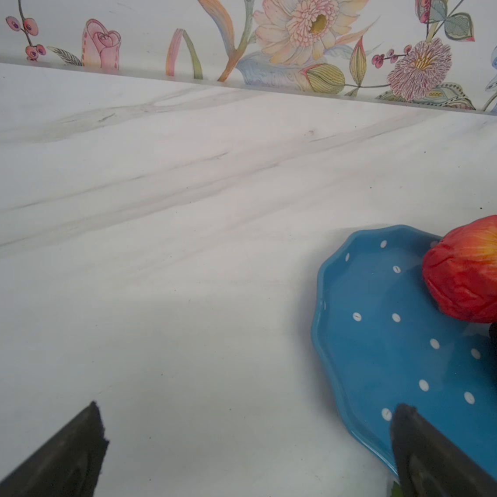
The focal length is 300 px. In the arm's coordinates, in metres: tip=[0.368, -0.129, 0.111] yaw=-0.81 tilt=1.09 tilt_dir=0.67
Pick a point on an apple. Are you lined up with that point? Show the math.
Apple: at (487, 268)
Spot straight below the gripper: (221, 447)
Gap right in the image ≈ 0.163 m
Gap up in the image ≈ 0.090 m
Image right, in the arm's axes = (cos(yaw), sin(yaw)) = (cos(-0.81), sin(-0.81)) = (0.689, -0.724)
Image up, in the arm's axes = (-sin(yaw), cos(yaw)) = (0.724, 0.689)
Move = gap right × image right + gap up × image up = 0.163 × (0.689, -0.724) + 0.090 × (0.724, 0.689) = (0.177, -0.056) m
Target = tip + move = (0.368, -0.129) + (0.177, -0.056) = (0.545, -0.185) m
Length of the move = √(0.177² + (-0.056)²) = 0.186 m
Lined up (within 0.02 m)? 0.186 ≥ 0.02, so no
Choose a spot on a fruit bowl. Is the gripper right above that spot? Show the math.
Fruit bowl: at (397, 352)
Spot straight below the gripper: (221, 447)
Gap right in the image ≈ 0.124 m
Gap up in the image ≈ 0.055 m
Image right, in the arm's axes = (cos(yaw), sin(yaw)) = (cos(-0.81), sin(-0.81)) = (0.689, -0.724)
Image up, in the arm's axes = (-sin(yaw), cos(yaw)) = (0.724, 0.689)
Move = gap right × image right + gap up × image up = 0.124 × (0.689, -0.724) + 0.055 × (0.724, 0.689) = (0.125, -0.052) m
Target = tip + move = (0.368, -0.129) + (0.125, -0.052) = (0.493, -0.181) m
Length of the move = √(0.125² + (-0.052)²) = 0.135 m
Lined up (within 0.02 m)? 0.135 ≥ 0.02, so no
